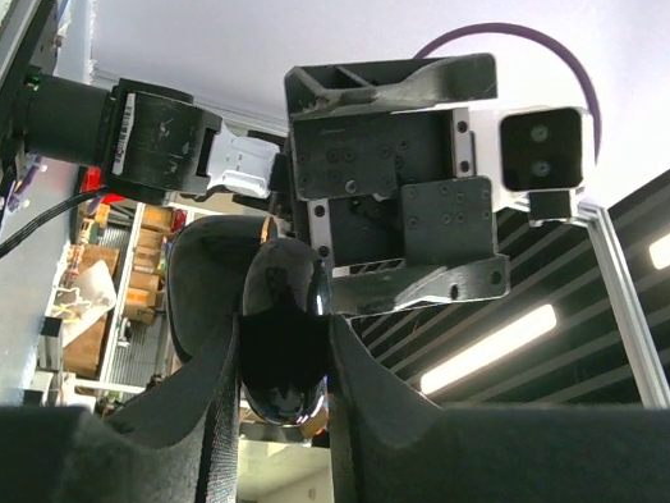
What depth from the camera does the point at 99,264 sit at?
3.291 meters

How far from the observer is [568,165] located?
0.957 feet

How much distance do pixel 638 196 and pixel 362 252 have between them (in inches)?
100.05

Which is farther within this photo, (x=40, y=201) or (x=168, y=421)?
(x=40, y=201)

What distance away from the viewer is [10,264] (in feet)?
1.611

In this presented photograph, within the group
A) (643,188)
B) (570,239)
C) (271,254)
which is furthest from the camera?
(570,239)

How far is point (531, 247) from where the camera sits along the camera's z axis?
121.82 inches

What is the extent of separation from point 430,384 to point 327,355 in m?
3.661

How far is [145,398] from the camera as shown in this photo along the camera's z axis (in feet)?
0.278

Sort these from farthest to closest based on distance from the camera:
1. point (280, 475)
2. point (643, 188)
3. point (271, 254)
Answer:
point (280, 475), point (643, 188), point (271, 254)

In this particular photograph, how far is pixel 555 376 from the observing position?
2.773 metres

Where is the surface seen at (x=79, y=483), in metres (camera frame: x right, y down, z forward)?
(-0.018, 0.016, 0.038)

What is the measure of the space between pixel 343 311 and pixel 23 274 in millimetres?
496

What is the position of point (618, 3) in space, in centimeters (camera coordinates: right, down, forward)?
(35.0, -30.8, 70.2)

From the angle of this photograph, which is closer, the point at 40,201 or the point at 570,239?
the point at 40,201

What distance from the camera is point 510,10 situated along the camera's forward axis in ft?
2.314

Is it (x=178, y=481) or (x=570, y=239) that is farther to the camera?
(x=570, y=239)

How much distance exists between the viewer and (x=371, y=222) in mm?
285

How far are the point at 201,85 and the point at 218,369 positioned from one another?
764 mm

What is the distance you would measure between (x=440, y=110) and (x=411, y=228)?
6.3 centimetres

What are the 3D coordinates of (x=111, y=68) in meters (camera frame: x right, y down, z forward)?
(-0.319, -0.261, 0.761)

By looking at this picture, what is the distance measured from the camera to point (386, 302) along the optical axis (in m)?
0.205

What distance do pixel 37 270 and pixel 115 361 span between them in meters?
3.326
